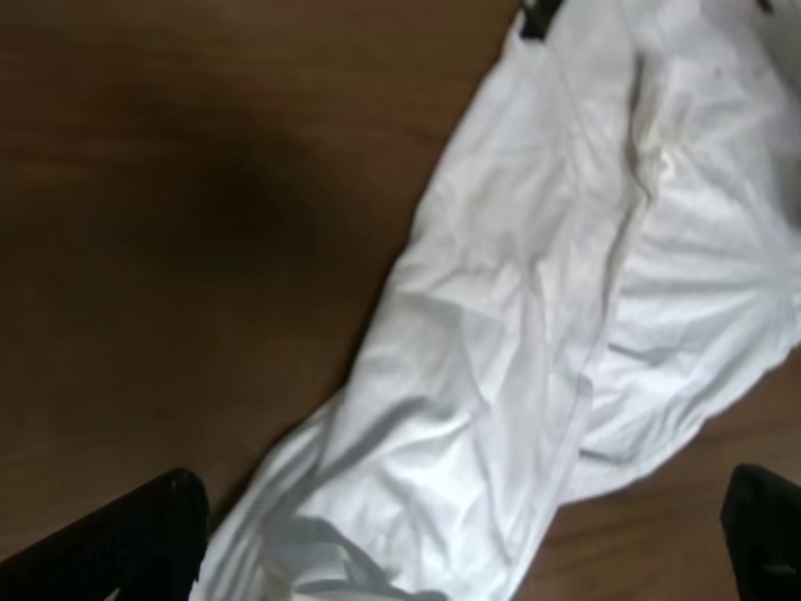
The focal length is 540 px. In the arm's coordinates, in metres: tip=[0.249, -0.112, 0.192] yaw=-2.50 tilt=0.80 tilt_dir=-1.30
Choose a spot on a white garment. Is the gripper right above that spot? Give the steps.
White garment: pixel (641, 224)
Where the gripper would land: (314, 465)
Error right in the picture ≈ 0.214 m
Error up in the picture ≈ 0.167 m
Picture right, in the arm's axes = (cos(yaw), sin(yaw)) = (cos(-2.50), sin(-2.50)) = (-0.801, -0.598)
Picture up, in the arm's axes = (-sin(yaw), cos(yaw)) = (0.598, -0.801)
Move = error right × picture right + error up × picture up = 0.214 × (-0.801, -0.598) + 0.167 × (0.598, -0.801) = (-0.072, -0.262) m
Goal = tip + move = (0.249, -0.112) + (-0.072, -0.262) = (0.177, -0.374) m
Length of the move = √((-0.072)² + (-0.262)²) = 0.272 m
Lined up (within 0.02 m)? 0.272 ≥ 0.02, so no
